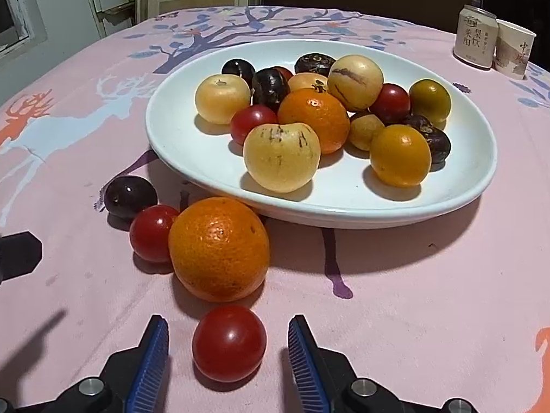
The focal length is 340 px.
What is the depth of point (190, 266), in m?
0.135
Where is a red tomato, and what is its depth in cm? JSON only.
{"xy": [150, 228], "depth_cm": 16.1}
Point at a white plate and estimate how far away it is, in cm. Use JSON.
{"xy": [346, 196], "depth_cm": 18.5}
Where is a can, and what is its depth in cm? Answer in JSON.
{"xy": [479, 27], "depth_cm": 29.8}
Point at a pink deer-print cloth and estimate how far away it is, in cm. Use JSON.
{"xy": [500, 314], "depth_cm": 12.9}
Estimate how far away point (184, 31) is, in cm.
47.5
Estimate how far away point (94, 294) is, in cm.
16.7
